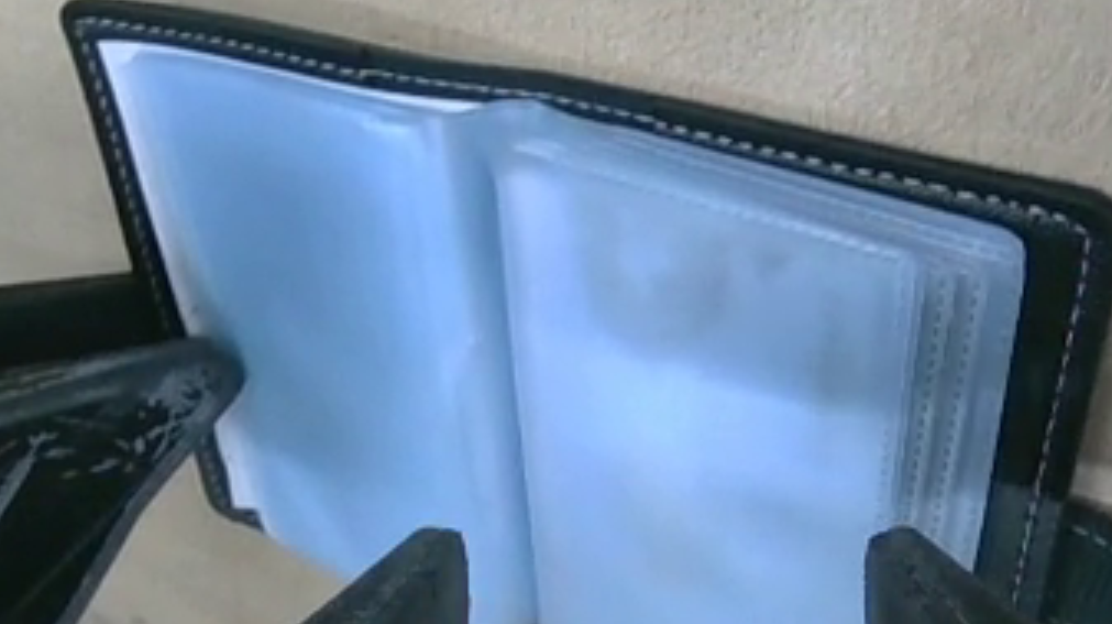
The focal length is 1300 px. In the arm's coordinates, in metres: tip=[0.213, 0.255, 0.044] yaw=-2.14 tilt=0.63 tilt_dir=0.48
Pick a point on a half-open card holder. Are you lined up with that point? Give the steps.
Half-open card holder: pixel (664, 348)
Spot straight below the gripper: (765, 451)
Offset right in the picture ≈ -0.014 m
Offset up in the picture ≈ 0.012 m
Picture right, in the arm's axes = (cos(yaw), sin(yaw)) = (cos(-2.14), sin(-2.14)) = (-0.539, -0.842)
Picture up, in the arm's axes = (-sin(yaw), cos(yaw)) = (0.842, -0.539)
Move = offset right × picture right + offset up × picture up = -0.014 × (-0.539, -0.842) + 0.012 × (0.842, -0.539) = (0.018, 0.005) m
Target = tip + move = (0.213, 0.255) + (0.018, 0.005) = (0.231, 0.260) m
Distance to move = √(0.018² + 0.005²) = 0.019 m
Lined up (within 0.02 m)? 0.019 < 0.02, so yes
